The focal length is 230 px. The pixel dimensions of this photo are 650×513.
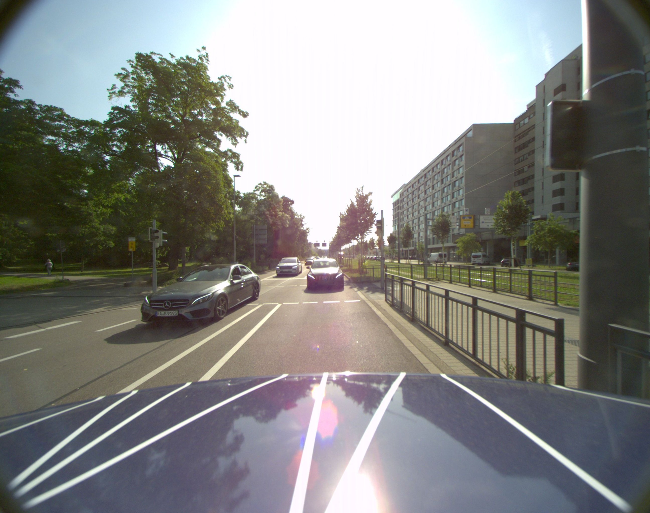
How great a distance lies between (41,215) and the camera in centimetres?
1259

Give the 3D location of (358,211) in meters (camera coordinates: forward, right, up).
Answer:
(18.44, 2.63, 3.86)

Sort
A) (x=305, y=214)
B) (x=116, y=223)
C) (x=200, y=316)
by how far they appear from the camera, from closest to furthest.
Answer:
(x=200, y=316) → (x=116, y=223) → (x=305, y=214)

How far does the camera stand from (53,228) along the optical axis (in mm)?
30845

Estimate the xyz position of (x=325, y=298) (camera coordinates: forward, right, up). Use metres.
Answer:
(9.22, -0.02, -1.58)

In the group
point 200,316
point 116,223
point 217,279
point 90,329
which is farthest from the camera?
point 116,223

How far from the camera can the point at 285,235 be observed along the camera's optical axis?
4213 centimetres

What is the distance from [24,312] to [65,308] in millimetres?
1005

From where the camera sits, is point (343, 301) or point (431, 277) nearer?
point (343, 301)

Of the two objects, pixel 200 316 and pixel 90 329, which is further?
pixel 90 329

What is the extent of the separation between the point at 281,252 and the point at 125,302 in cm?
3769

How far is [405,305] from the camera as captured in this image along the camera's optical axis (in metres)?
5.53

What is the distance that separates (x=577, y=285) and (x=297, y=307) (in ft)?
45.7

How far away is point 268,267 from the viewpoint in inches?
1090

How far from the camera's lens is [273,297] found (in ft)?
32.5

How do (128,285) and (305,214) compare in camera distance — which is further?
(305,214)

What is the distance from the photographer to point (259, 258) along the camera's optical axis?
31.2 meters

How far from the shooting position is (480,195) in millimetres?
56293

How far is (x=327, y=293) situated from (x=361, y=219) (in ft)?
33.7

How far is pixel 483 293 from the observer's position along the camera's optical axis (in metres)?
9.01

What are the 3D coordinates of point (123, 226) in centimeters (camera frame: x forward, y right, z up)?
(3803, -3381, 549)

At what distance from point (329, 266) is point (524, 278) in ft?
26.9

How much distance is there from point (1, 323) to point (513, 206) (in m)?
28.7
